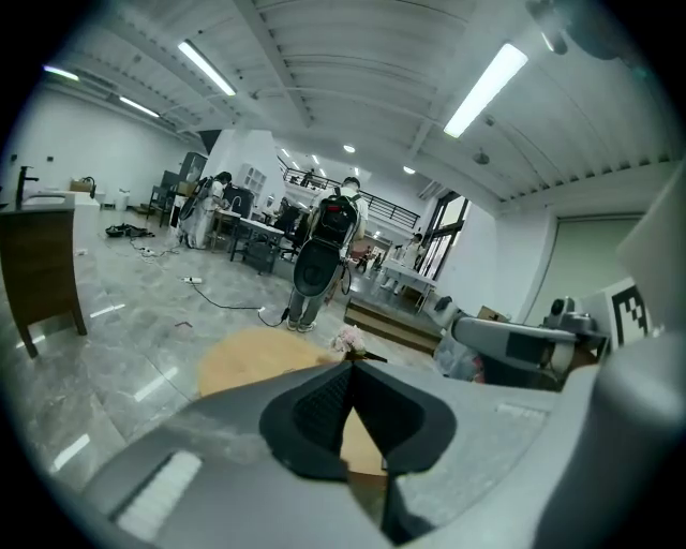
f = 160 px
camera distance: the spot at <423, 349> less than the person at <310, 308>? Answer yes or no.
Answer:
No.
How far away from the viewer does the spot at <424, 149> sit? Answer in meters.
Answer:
1.85 m.
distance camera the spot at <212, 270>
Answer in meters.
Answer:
1.84 m.
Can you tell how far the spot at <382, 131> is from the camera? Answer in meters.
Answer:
1.88 m.
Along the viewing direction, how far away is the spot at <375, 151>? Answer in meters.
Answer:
2.15 m.
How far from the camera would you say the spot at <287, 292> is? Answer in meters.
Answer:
2.29 m.
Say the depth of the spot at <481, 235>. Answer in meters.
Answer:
2.48 m.
